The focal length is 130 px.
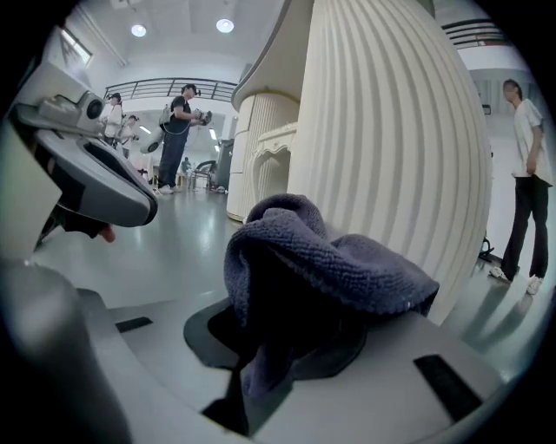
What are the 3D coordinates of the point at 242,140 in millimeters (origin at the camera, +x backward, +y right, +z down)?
(-614, -187, -416)

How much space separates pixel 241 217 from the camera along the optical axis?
0.664 m

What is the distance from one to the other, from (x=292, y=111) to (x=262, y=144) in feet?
1.121

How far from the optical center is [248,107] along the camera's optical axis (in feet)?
1.896

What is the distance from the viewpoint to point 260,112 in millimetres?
556

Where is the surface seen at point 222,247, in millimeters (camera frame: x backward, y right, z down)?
(-399, -179, 92)

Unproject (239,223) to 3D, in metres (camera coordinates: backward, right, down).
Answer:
(-0.684, -0.209, 0.022)

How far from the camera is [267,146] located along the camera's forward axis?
1.522 ft

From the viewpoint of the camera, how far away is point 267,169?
1.944 feet

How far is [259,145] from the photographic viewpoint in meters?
0.499

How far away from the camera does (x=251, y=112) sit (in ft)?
1.859

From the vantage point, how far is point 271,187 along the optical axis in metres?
0.639

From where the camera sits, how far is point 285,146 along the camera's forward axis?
1.301 feet

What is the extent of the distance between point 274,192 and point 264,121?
0.364 metres
